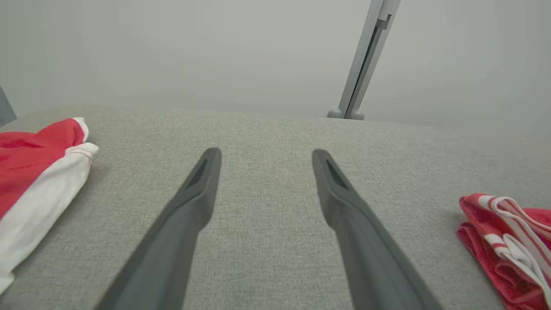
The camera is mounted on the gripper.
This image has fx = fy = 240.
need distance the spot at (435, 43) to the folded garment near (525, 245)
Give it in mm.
593mm

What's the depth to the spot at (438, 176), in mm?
292mm

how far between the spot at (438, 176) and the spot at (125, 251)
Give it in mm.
333mm

